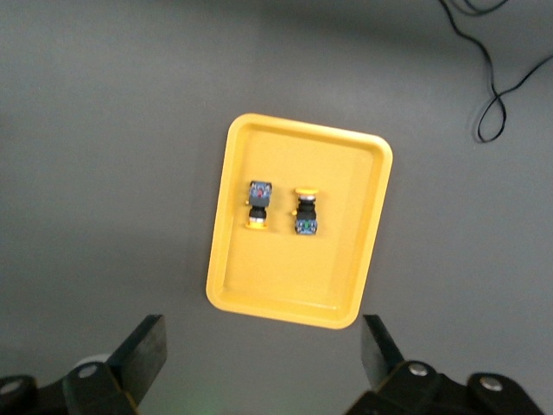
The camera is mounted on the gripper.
The distance from the camera to the point at (225, 295) is 23.3 inches.
The distance from the camera to the point at (486, 266) is 23.0 inches.
The distance from the camera to the point at (124, 351) is 4.7 inches.
The distance from the camera to the point at (393, 13) is 20.6 inches.
